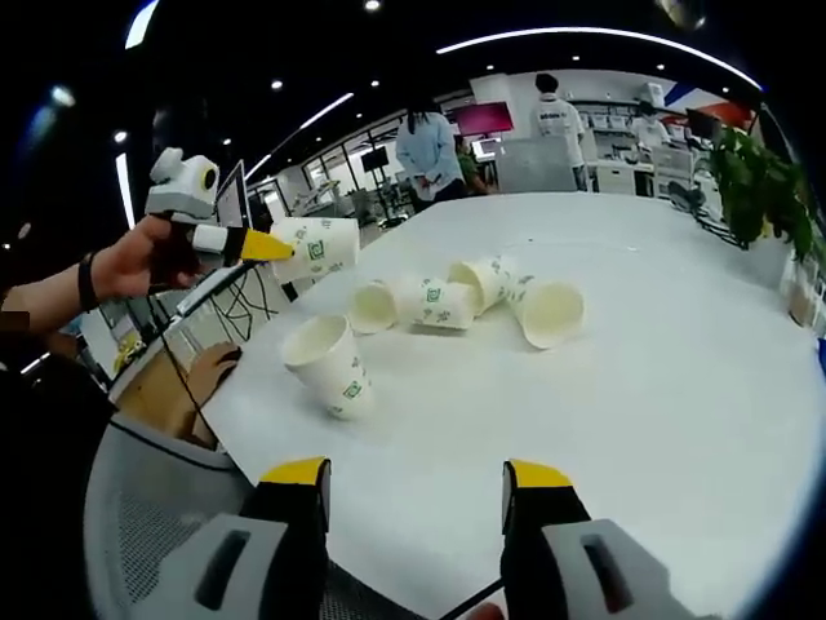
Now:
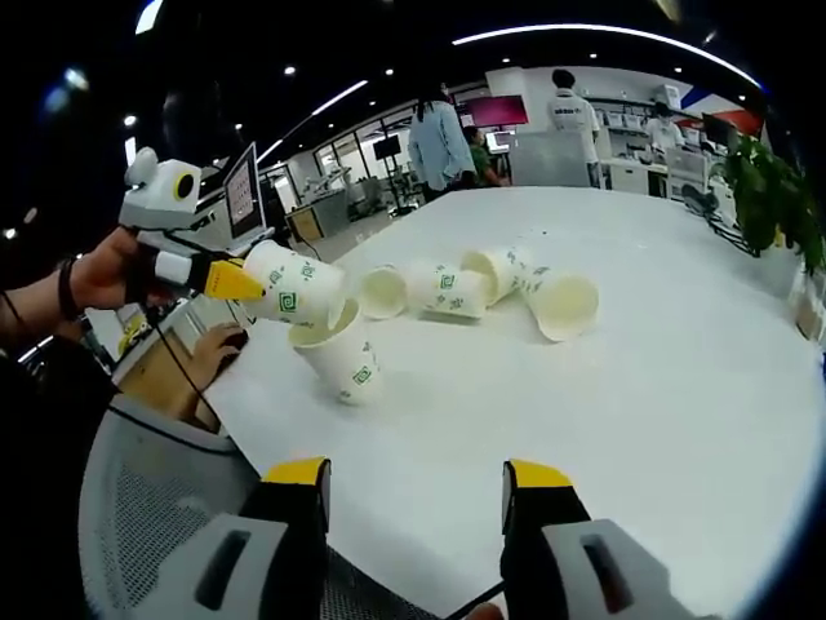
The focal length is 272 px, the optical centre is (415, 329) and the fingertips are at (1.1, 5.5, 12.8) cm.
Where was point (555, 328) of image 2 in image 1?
[542, 336]
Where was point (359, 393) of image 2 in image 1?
[350, 407]
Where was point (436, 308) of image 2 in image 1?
[424, 321]
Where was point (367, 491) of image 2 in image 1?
[365, 496]
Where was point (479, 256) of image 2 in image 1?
[464, 268]
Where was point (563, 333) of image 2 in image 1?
[550, 340]
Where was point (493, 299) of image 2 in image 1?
[480, 309]
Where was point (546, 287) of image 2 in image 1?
[531, 296]
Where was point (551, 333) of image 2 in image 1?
[538, 341]
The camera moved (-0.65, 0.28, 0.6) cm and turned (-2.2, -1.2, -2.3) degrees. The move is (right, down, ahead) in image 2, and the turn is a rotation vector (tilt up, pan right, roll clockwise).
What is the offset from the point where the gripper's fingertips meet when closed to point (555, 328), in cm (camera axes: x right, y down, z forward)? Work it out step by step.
Same point in image 1: (542, 336)
Lens distortion: small
Without the rotation = (542, 336) rotated by (2.2, 1.2, 2.3) degrees = (549, 331)
Parallax in x = 549 − 555 = -6 px, too small to triangulate
Estimated depth ≈ 25.7 cm
Right of the camera ≈ 14.7 cm
Down from the camera ≈ -0.1 cm
Offset = (right, down, depth) − fingertips = (14.7, -0.1, 25.7) − (1.1, 5.5, 12.8) = (13.6, -5.6, 12.9) cm
Between the fingers? no
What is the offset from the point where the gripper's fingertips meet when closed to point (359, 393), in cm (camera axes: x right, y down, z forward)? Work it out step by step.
Same point in image 1: (350, 407)
Lens distortion: small
Without the rotation = (350, 407) rotated by (2.2, 1.2, 2.3) degrees = (354, 393)
Parallax in x = 354 − 359 = -5 px, too small to triangulate
Estimated depth ≈ 25.3 cm
Right of the camera ≈ -5.4 cm
Down from the camera ≈ 6.2 cm
Offset = (right, down, depth) − fingertips = (-5.4, 6.2, 25.3) − (1.1, 5.5, 12.8) = (-6.5, 0.7, 12.5) cm
Between the fingers? no
